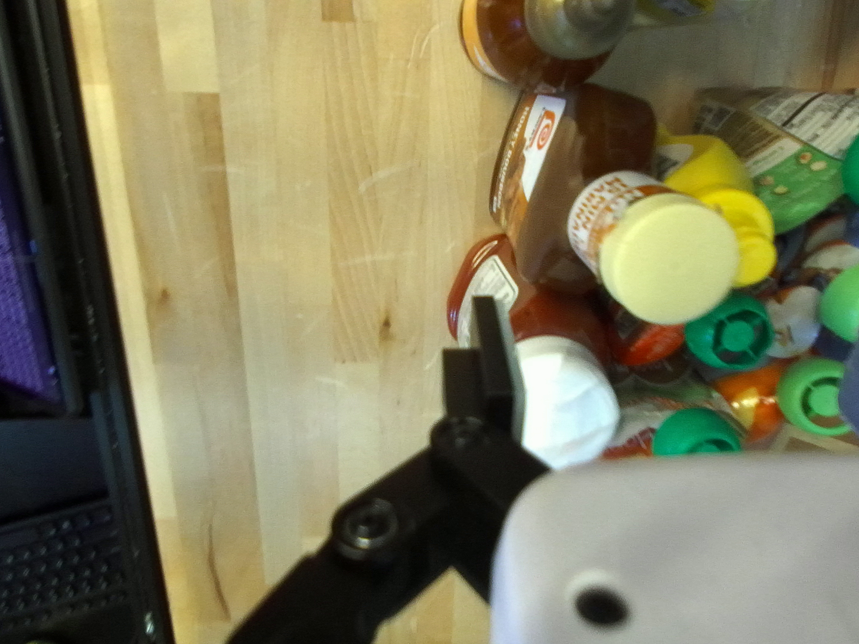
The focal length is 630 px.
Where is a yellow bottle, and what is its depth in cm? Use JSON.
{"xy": [703, 173], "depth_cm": 24.8}
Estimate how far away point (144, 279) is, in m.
0.37
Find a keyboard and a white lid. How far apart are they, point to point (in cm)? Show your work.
Keyboard: pixel (3, 580), depth ~ 67.8 cm
White lid: pixel (671, 253), depth ~ 16.9 cm
Gap across the image ~ 60.8 cm
Depth gap = 67.8 - 16.9 = 50.9 cm
Straight-line distance = sqrt(gap across the image**2 + depth gap**2) = sqrt(60.8**2 + 50.9**2) = 79.3 cm
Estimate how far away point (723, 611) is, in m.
0.07
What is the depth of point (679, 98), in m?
0.35
